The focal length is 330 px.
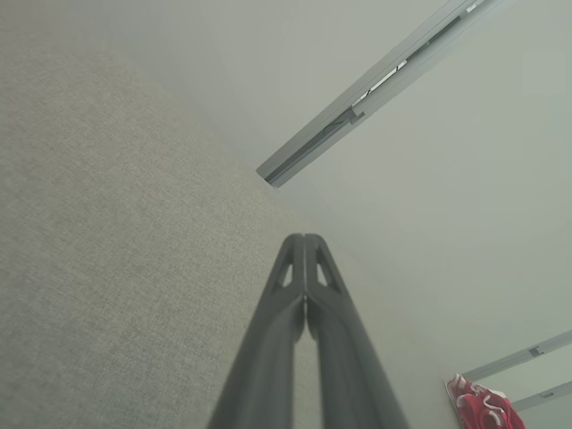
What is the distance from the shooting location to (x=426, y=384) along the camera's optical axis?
1.453 feet

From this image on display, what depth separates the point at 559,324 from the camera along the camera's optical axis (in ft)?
3.081

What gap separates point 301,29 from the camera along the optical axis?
593mm

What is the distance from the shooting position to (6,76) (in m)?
0.222

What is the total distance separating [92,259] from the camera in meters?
0.190

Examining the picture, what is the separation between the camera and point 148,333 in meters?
0.189

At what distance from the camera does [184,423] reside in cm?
17.5

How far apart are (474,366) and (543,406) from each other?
0.223 m

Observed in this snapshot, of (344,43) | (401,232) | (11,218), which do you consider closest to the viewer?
(11,218)

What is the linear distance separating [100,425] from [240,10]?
0.630 metres

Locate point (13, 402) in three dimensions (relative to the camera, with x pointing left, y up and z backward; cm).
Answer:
(10.9, -7.6, -13.2)

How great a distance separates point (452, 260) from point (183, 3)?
2.763 ft

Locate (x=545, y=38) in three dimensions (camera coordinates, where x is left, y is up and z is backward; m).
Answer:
(-0.488, 0.332, -0.569)

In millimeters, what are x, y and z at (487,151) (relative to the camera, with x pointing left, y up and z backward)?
(-447, 140, -690)

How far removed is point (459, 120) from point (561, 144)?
0.797 ft

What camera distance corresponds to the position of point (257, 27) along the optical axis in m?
0.596

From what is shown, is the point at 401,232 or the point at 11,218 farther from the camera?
the point at 401,232

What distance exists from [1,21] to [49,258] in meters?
0.205

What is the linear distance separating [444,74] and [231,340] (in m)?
0.640

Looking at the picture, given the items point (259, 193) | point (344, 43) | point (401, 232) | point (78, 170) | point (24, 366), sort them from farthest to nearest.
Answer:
point (401, 232) > point (344, 43) > point (259, 193) > point (78, 170) > point (24, 366)

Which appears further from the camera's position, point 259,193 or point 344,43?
point 344,43

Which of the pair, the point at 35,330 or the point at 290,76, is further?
the point at 290,76

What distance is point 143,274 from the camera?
0.209 metres
